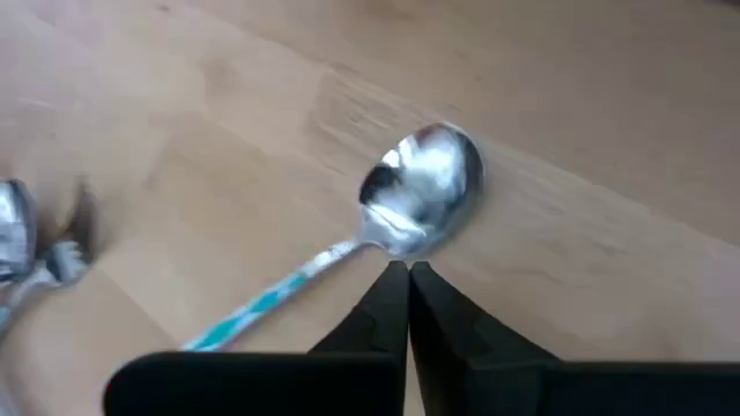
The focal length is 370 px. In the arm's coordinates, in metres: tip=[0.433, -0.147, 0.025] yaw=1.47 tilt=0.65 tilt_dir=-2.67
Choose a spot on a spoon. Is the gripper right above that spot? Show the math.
Spoon: pixel (398, 208)
Spot straight below the gripper: (433, 273)
Error right in the picture ≈ -0.010 m
Error up in the picture ≈ 0.023 m
Picture right, in the arm's axes = (cos(yaw), sin(yaw)) = (cos(1.47), sin(1.47)) = (0.101, 0.995)
Picture up, in the arm's axes = (-sin(yaw), cos(yaw)) = (-0.995, 0.101)
Move = error right × picture right + error up × picture up = -0.010 × (0.101, 0.995) + 0.023 × (-0.995, 0.101) = (-0.024, -0.008) m
Goal = tip + move = (0.433, -0.147) + (-0.024, -0.008) = (0.409, -0.155) m
Distance to move = √((-0.024)² + (-0.008)²) = 0.025 m
Lined up (within 0.02 m)? 0.025 ≥ 0.02, so no
